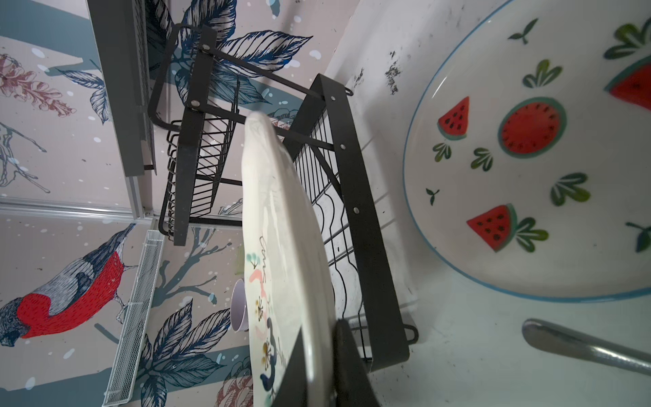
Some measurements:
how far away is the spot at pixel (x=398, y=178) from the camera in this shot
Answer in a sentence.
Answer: From the viewpoint of this photo, the spot at pixel (x=398, y=178) is 30.0 centimeters away.
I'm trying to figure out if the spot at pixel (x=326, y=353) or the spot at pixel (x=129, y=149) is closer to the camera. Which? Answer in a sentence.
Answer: Between the spot at pixel (x=326, y=353) and the spot at pixel (x=129, y=149), the one that comes first in depth is the spot at pixel (x=326, y=353).
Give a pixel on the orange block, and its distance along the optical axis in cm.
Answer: This image doesn't seem to have an orange block in it.
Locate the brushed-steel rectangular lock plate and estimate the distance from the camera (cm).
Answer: I can't answer that: there isn't a brushed-steel rectangular lock plate in the photo.
